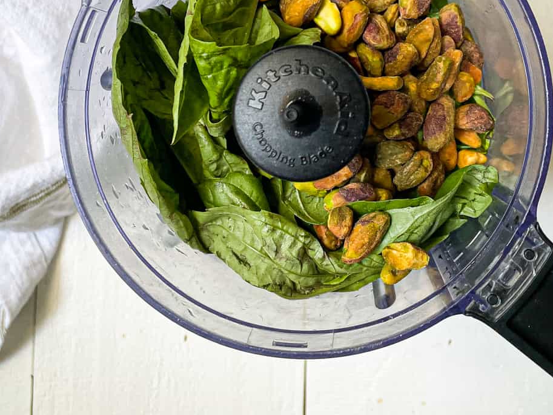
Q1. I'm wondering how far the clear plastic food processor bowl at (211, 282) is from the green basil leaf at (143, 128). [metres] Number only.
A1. 0.062

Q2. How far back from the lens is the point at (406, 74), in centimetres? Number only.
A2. 35.2

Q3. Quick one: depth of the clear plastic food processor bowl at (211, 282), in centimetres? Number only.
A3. 37.5

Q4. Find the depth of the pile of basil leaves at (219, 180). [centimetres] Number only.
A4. 34.7

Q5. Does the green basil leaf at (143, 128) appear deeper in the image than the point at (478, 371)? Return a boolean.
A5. false

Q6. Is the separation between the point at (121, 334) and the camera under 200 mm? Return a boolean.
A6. false

